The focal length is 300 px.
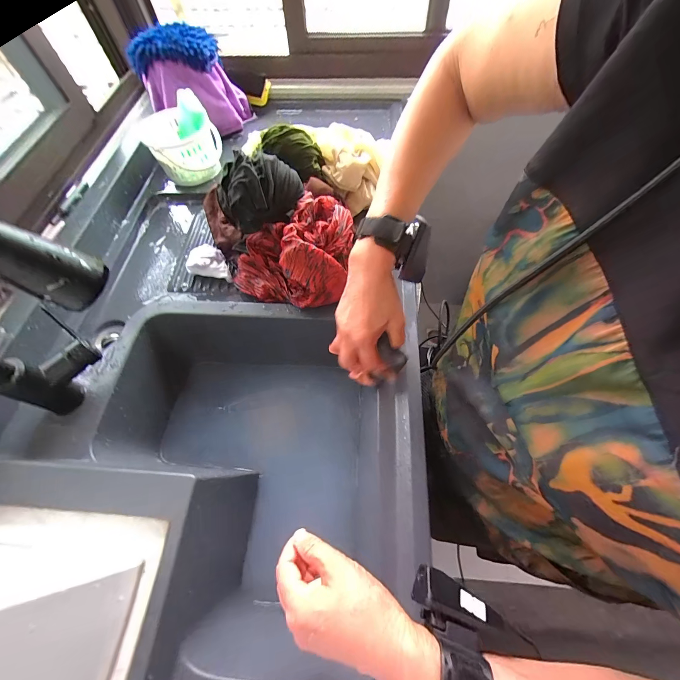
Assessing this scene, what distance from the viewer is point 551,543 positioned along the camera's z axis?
12.09 inches

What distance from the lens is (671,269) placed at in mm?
144

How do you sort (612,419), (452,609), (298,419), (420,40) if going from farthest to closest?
(420,40) → (298,419) → (452,609) → (612,419)

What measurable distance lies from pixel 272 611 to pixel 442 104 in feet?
2.231

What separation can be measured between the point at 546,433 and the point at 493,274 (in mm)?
118

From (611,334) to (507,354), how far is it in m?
0.065

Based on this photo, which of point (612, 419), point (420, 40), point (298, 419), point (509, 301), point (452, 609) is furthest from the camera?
point (420, 40)

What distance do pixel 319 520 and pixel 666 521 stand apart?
0.505 meters

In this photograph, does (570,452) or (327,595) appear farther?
(327,595)

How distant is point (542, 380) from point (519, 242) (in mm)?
95

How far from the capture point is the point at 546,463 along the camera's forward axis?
0.190 meters

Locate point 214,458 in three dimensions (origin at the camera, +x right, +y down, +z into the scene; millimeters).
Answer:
(-234, 221, 554)

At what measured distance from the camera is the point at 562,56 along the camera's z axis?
20.8 cm

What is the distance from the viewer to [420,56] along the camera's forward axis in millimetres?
757

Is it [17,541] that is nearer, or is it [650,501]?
[650,501]

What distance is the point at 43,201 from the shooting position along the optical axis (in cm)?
53.8

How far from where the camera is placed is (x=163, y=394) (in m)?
0.539

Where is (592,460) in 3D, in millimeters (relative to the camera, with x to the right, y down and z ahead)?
(139, 66, 164)

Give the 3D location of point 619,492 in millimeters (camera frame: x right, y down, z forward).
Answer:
(141, 77, 151)

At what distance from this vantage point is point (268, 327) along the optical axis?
524mm

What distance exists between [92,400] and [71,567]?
0.707 ft

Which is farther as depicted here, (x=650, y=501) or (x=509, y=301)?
(x=509, y=301)

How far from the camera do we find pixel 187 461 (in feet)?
1.745
